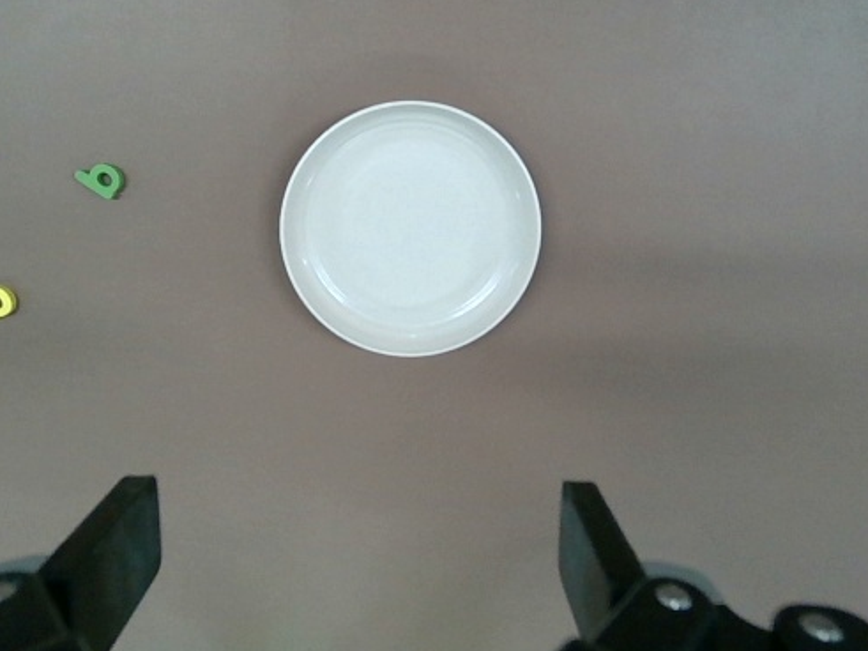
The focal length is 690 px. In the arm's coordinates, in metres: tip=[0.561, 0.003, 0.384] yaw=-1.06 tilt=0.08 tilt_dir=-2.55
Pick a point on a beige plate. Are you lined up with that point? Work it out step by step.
Beige plate: pixel (411, 230)
Spot straight below the gripper: (389, 228)
Error right in the picture ≈ 0.017 m
Error up in the picture ≈ -0.003 m
Picture right, in the arm's axes = (cos(yaw), sin(yaw)) = (cos(-1.06), sin(-1.06)) = (0.489, -0.872)
Picture up, in the arm's axes = (-sin(yaw), cos(yaw)) = (0.872, 0.489)
Move = error right × picture right + error up × picture up = 0.017 × (0.489, -0.872) + (-0.003) × (0.872, 0.489) = (0.006, -0.016) m
Goal = tip + move = (0.561, 0.003) + (0.006, -0.016) = (0.567, -0.013) m
Length of the move = √(0.006² + (-0.016)²) = 0.017 m
Lined up (within 0.02 m)? 0.017 < 0.02, so yes
